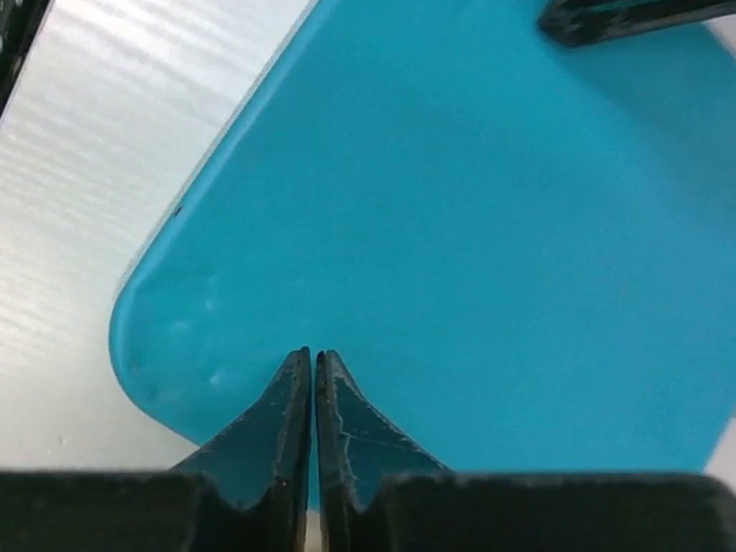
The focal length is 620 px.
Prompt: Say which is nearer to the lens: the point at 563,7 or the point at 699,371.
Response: the point at 563,7

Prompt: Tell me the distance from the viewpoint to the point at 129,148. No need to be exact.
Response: 20 centimeters

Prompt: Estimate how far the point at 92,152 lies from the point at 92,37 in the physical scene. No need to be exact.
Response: 4 centimeters

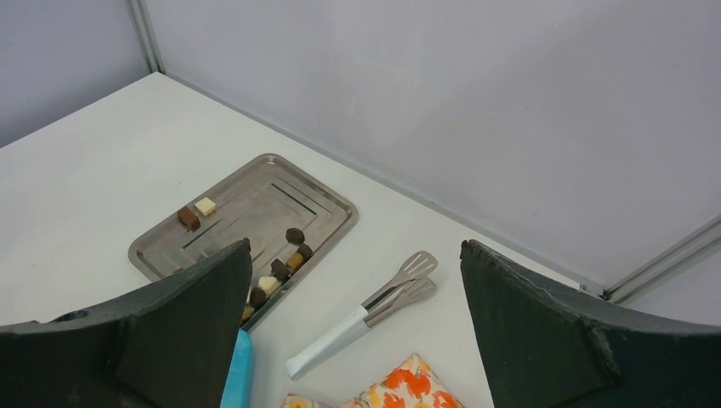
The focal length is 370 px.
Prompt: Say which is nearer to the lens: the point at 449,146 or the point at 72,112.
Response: the point at 449,146

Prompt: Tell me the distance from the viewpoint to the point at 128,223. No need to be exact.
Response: 65 centimeters

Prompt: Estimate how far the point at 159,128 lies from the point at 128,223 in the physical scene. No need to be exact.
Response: 26 centimeters

